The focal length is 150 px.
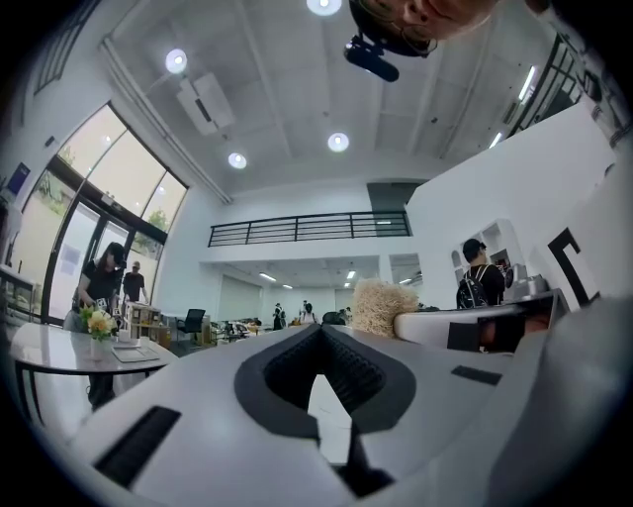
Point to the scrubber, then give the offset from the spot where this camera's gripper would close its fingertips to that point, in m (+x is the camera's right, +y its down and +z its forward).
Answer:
[385,305], offset (0.056, -0.002, 0.022)

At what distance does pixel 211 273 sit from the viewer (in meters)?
4.402

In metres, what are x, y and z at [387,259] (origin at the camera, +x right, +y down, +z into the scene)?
(1.685, 0.208, 3.458)

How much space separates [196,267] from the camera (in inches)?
150.08

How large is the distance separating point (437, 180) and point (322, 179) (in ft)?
10.546

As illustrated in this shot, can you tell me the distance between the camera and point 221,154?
13.159 feet

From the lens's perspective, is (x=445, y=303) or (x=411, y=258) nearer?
(x=445, y=303)

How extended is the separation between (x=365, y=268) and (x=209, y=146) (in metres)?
6.672

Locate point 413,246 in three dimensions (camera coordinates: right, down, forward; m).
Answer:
(2.475, -0.139, 3.487)

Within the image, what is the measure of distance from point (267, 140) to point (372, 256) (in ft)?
15.341

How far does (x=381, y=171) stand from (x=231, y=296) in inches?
278.64

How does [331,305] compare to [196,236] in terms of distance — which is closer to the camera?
[196,236]

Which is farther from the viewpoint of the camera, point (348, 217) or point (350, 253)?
point (348, 217)

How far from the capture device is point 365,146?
431.9 centimetres

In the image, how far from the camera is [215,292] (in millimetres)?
4455

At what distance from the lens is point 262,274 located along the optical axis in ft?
17.697

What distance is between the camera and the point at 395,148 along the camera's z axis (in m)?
4.405

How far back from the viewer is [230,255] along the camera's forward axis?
3951 millimetres
